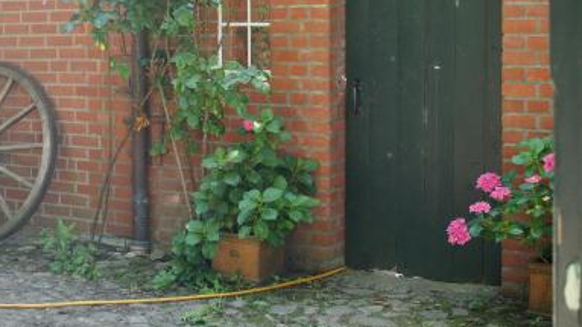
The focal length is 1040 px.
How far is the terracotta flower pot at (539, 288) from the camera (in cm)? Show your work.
Endpoints: (540, 262), (540, 314)
True size ~ 26.8 cm
Size in pixels = 314 - 262 = 52 px
Distance = focal length * true size / size in pixels = 1040 * 26.8 / 52 = 536.0 cm
